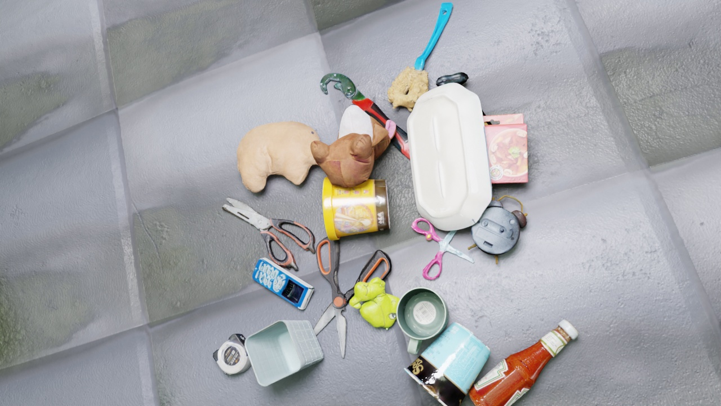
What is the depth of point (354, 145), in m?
0.877
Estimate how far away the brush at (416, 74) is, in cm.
103.0
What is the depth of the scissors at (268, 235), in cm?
103.6
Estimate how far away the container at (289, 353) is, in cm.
92.1
